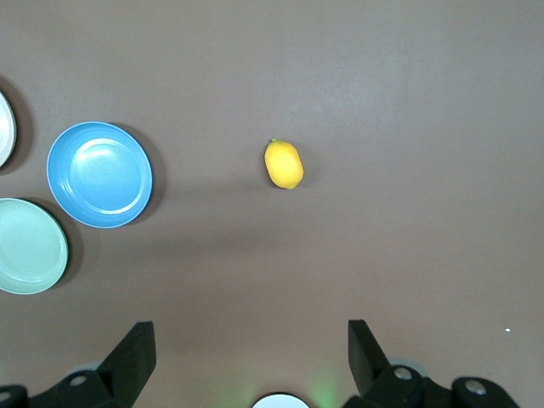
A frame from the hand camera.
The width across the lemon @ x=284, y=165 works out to 6 centimeters.
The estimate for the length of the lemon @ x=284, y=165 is 9 centimeters.
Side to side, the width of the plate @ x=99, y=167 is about 20 centimeters.
